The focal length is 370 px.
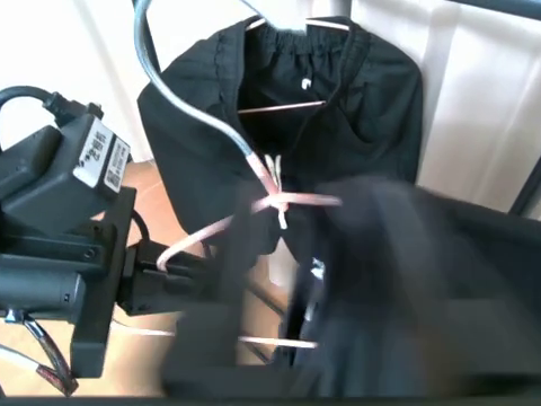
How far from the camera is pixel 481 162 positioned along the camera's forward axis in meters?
0.52

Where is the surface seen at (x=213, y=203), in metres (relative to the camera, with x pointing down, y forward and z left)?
(0.001, 0.680, 0.104)

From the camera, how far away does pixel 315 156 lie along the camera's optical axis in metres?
0.59

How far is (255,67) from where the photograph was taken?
53.3cm

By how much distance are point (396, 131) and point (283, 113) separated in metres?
0.18

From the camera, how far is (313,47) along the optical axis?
0.50 metres

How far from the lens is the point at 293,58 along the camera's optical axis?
52.1 centimetres

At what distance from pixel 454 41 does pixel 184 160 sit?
42.1 cm

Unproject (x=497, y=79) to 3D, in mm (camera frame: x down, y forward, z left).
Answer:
(-154, 431, -282)

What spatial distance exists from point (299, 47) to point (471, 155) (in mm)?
297

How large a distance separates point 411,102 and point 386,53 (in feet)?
0.27

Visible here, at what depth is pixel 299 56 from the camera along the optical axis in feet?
1.71

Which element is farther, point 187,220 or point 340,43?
point 187,220

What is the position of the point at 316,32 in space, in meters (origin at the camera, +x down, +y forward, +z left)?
(-0.232, 0.488, -0.062)

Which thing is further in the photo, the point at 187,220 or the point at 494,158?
the point at 187,220

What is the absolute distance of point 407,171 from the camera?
0.62m

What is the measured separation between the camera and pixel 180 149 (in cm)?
57.0

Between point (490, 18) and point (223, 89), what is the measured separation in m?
0.34

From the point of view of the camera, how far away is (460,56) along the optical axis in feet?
1.46

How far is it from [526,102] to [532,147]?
0.06 metres
